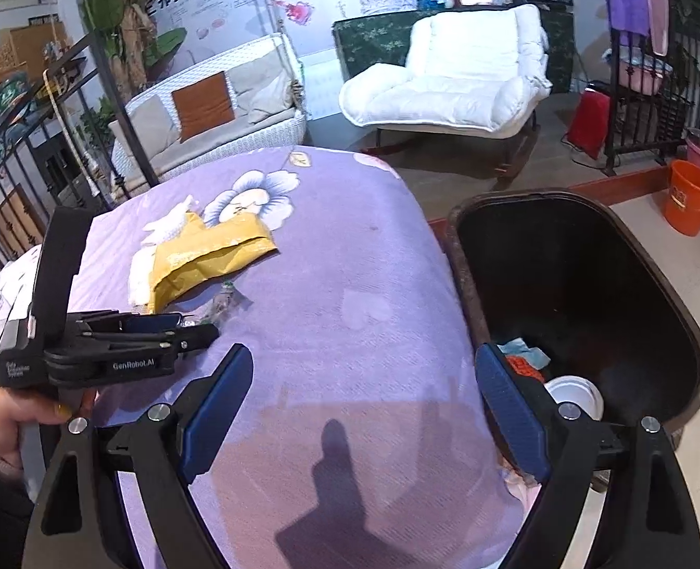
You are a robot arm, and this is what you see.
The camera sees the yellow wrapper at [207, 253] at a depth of 27.1 centimetres.
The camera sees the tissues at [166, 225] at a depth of 33.9 centimetres.
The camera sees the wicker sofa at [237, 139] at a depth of 123.4 centimetres.
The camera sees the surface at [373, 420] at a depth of 15.0 centimetres.
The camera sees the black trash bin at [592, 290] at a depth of 31.1 centimetres.
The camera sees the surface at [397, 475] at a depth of 12.9 centimetres.
